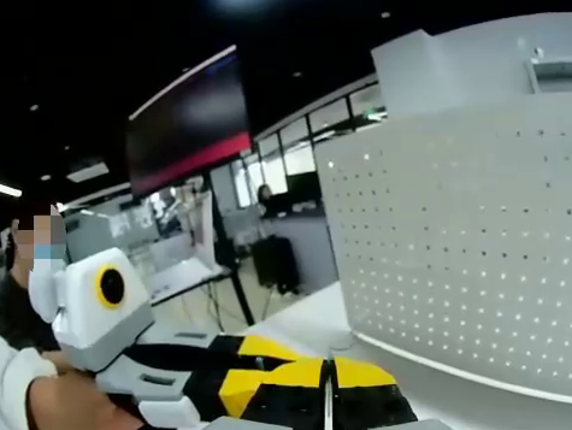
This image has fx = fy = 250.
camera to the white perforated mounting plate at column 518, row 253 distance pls The distance between the lens and the white perforated mounting plate at column 518, row 253 is 181 millimetres.
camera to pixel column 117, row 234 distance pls The distance between the lens and pixel column 117, row 234 is 4983 millimetres.
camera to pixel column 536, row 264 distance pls The distance between the lens and pixel column 536, row 264 is 162 millimetres.
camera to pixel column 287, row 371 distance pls The distance between the lens and pixel column 287, row 371 is 86 millimetres.
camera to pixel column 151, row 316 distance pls The distance between the lens and pixel column 151, row 316 is 166 millimetres.
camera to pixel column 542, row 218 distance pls The distance between the lens and pixel column 542, row 218 is 153 millimetres.
